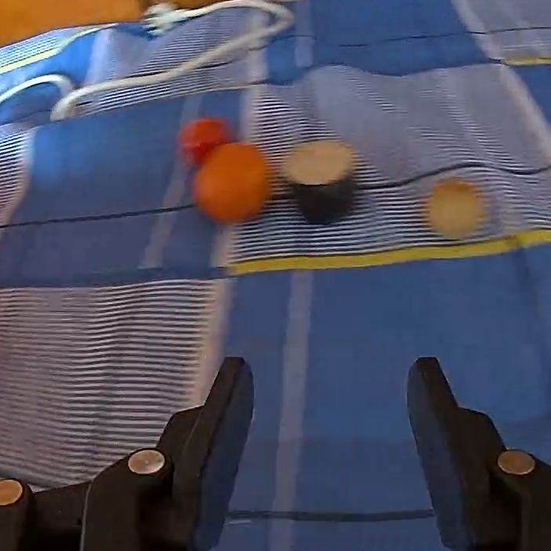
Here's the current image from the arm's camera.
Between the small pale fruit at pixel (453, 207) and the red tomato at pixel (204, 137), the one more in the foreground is the small pale fruit.
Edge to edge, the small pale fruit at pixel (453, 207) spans 2.5 cm.
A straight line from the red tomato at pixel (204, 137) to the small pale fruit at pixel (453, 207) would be 14.1 cm long.
